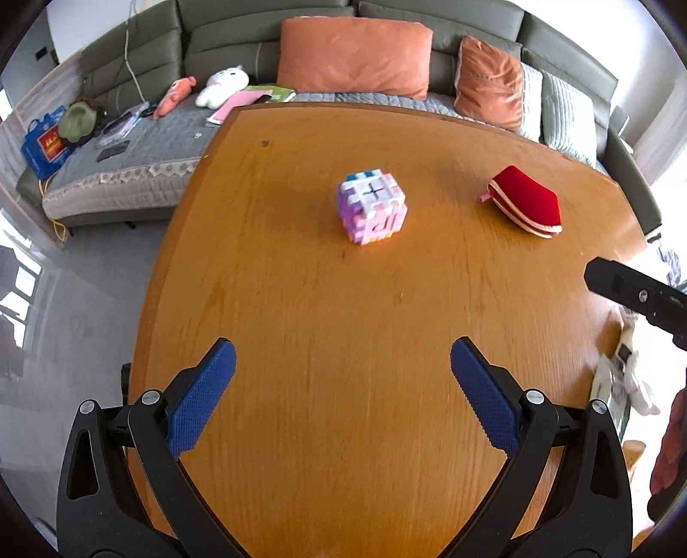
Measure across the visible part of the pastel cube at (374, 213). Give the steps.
Real size ≈ 5.3 cm
Opposite edges: (363, 172), (381, 239)
Size in the image = √((381 − 363)² + (239 − 172)²) = 69 px
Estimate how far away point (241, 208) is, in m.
0.216
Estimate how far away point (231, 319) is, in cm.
17.5
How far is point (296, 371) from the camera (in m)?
0.163
